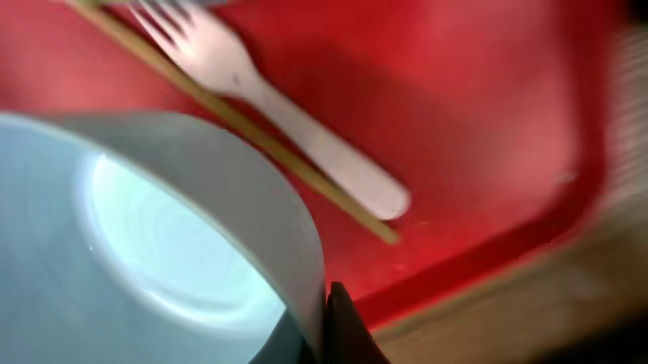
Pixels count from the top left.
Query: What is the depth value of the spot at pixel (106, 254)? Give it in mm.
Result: 135 mm
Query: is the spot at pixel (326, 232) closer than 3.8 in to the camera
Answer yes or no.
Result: no
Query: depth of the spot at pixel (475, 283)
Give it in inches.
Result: 7 in
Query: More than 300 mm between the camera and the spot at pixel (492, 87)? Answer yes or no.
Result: no
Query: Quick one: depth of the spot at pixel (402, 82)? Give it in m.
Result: 0.16 m
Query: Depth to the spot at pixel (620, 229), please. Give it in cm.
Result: 21 cm
